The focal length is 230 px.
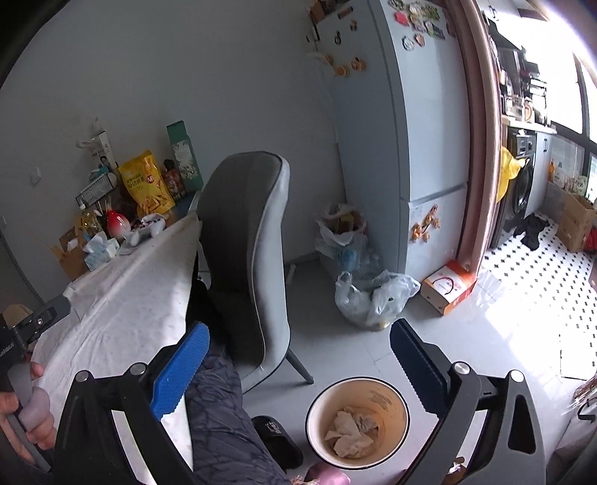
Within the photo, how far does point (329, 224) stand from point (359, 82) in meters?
0.72

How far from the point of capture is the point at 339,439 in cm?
51.8

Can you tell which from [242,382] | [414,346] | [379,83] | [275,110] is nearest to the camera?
[414,346]

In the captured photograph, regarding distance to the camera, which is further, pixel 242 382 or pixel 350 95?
pixel 350 95

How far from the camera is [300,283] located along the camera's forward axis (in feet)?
4.52

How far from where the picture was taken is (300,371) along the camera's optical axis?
2.625ft

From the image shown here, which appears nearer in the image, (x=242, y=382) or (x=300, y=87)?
(x=242, y=382)

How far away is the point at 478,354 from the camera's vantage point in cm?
74.3

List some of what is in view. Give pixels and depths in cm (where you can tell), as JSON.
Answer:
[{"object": "cardboard box", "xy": [448, 287], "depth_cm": 97.0}, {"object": "grey chair", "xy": [246, 243]}, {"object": "round bin", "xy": [358, 424], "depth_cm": 54.1}, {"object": "fridge", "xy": [410, 131], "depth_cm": 62.1}]

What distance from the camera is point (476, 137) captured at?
0.67m

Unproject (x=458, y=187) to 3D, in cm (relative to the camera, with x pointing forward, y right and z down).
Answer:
(83.5, 73.6, -31.5)

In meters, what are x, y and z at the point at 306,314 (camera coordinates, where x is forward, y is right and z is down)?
(1.189, 0.042, 0.311)

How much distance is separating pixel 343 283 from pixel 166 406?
98.9cm

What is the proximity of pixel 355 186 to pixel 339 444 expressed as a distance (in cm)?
113.1

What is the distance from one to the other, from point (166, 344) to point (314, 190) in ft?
3.62

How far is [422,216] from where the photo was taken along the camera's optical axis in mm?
837

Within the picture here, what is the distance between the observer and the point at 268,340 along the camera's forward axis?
51.4 centimetres

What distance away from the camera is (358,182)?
1083mm
